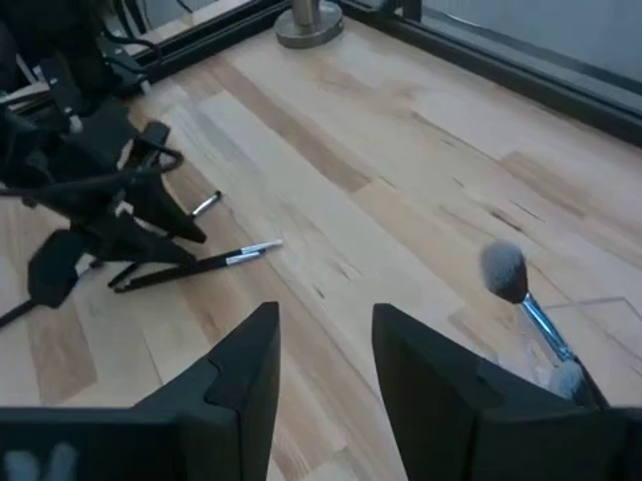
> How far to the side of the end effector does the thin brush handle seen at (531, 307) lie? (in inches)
Looks like 4.2 in right.
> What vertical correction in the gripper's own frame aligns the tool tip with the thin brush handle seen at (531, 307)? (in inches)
It's 1.8 in down in the gripper's frame.
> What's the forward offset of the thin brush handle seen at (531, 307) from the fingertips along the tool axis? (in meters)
0.086 m forward.
